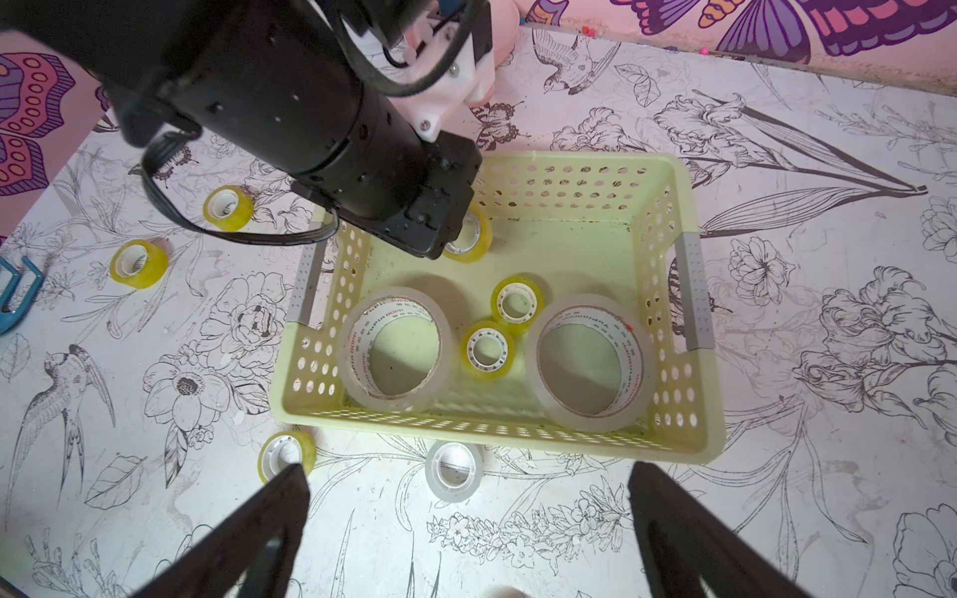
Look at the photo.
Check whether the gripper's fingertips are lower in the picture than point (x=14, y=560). no
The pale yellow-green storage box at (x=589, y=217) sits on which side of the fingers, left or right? right
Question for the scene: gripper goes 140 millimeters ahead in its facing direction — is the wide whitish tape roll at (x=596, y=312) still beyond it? yes
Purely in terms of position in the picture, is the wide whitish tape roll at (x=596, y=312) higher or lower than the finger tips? higher
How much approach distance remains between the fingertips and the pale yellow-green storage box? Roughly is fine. 276 millimeters
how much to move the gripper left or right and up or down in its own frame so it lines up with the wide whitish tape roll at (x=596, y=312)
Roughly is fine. 103 millimeters right, 50 millimeters down
